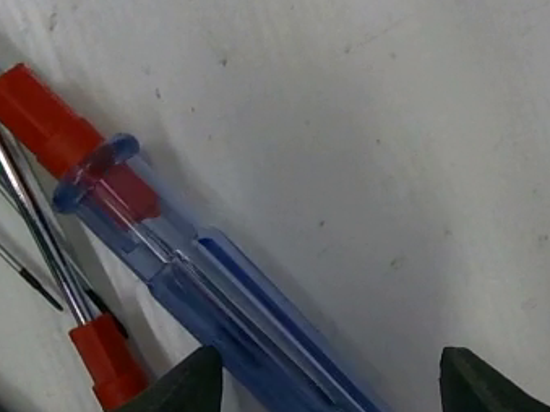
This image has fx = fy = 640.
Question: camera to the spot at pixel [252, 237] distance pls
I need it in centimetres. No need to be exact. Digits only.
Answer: 16

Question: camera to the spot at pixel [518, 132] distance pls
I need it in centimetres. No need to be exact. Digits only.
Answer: 15

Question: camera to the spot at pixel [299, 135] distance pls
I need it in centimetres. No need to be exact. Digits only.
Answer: 15

